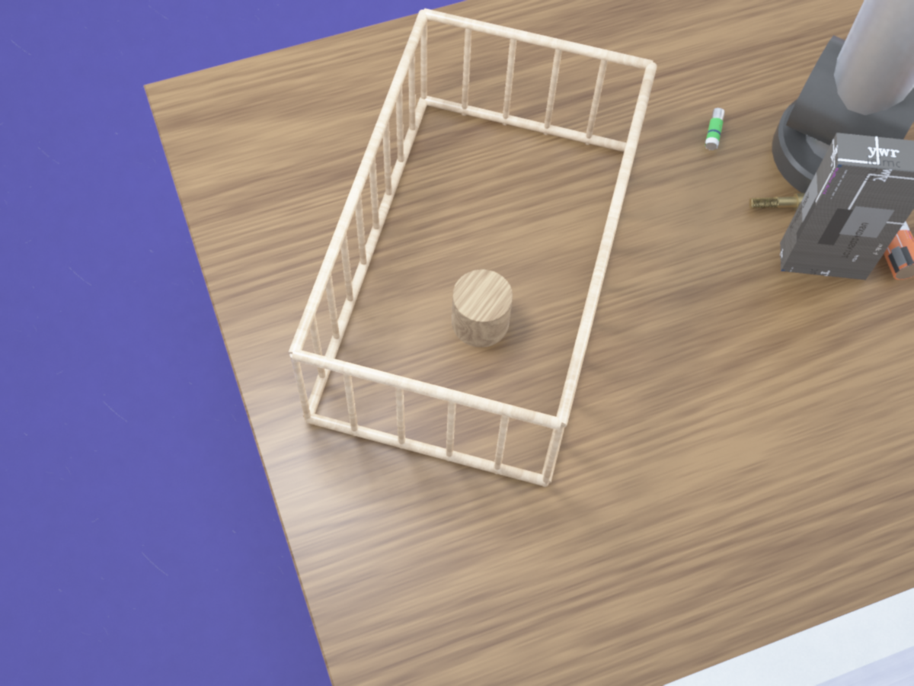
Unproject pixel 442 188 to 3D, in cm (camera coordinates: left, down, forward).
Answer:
(1.5, -16.9, 126.5)

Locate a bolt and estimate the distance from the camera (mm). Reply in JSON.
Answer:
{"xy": [777, 202], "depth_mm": 1252}

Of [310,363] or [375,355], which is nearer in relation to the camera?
[310,363]

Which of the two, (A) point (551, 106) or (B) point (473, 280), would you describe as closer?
(B) point (473, 280)

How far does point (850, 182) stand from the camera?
1.079 metres

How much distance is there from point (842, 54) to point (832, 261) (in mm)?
208

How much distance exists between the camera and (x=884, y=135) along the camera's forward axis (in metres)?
1.169

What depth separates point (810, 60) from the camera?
1.362 meters

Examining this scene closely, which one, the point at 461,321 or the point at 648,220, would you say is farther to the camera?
the point at 648,220

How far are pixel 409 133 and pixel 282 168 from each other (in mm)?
145

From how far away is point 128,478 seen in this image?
1.838 m

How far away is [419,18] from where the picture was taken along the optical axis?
1179mm

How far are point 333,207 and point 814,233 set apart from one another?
50.2cm

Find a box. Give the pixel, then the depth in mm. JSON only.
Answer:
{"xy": [851, 207], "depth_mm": 1114}

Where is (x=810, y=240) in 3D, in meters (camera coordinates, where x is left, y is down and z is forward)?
(-0.358, -0.104, 1.170)

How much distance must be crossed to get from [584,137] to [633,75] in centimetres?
11.9

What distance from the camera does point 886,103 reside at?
1152 mm

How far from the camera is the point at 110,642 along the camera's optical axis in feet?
5.641

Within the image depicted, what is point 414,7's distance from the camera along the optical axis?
230.4 centimetres
